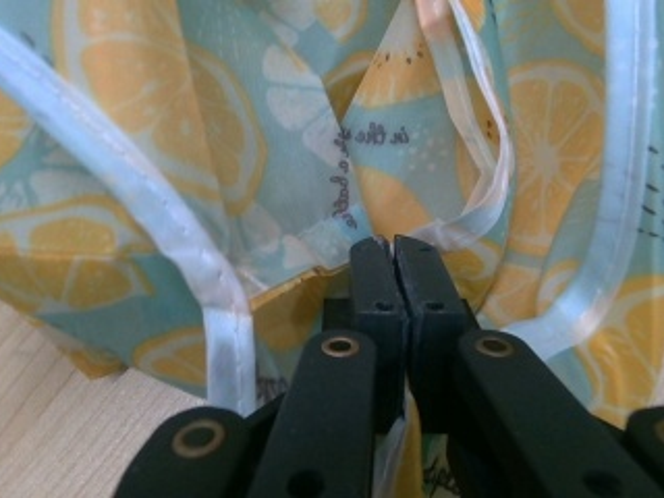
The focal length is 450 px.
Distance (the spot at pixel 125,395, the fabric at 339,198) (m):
0.080
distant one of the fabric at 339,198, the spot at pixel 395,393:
fabric at 339,198
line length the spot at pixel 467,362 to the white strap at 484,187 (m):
0.060
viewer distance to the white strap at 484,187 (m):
0.112
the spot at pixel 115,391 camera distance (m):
0.125
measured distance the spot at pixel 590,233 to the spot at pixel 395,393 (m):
0.054
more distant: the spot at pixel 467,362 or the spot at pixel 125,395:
spot at pixel 125,395
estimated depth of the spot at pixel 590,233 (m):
0.093
